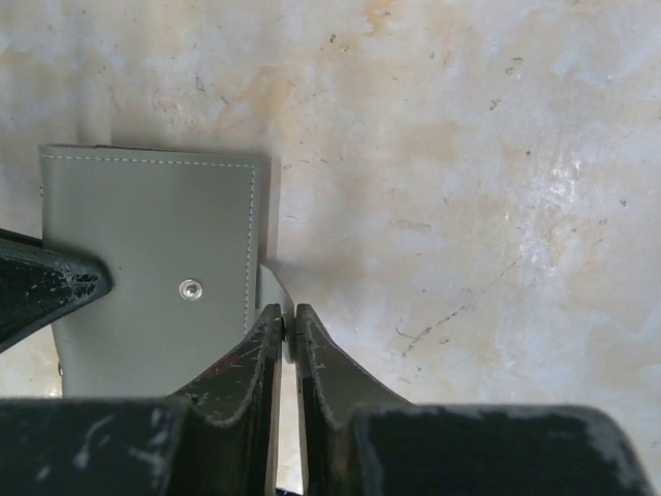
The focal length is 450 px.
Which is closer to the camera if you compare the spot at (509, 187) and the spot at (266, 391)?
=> spot at (266, 391)
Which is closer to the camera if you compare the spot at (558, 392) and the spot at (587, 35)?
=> spot at (587, 35)
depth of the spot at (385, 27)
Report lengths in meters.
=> 0.156
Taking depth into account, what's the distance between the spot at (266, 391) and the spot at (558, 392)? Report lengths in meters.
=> 0.135
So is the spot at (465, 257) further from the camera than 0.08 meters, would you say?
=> yes
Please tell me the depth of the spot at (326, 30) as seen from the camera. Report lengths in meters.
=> 0.159
